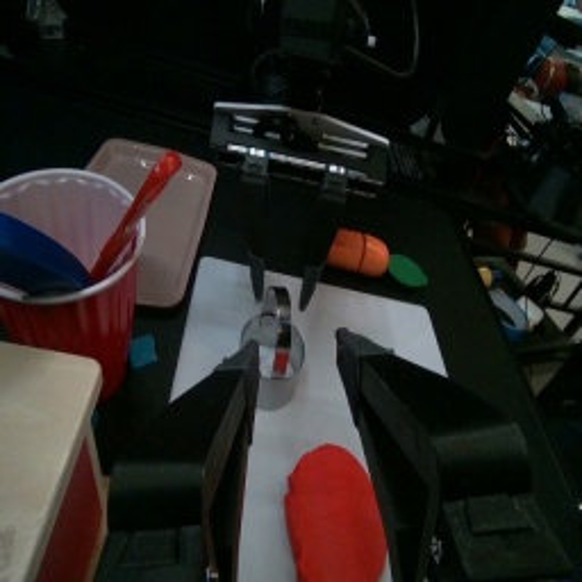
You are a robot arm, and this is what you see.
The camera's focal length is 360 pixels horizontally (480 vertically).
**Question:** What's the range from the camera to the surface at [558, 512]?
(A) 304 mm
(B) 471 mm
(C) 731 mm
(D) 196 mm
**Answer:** A

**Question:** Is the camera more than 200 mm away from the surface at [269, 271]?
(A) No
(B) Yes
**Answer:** B

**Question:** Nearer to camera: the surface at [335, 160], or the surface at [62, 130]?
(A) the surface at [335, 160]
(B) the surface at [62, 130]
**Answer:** A

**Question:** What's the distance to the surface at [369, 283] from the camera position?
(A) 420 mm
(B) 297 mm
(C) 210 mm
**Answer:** A

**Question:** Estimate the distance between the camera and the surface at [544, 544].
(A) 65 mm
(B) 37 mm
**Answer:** A

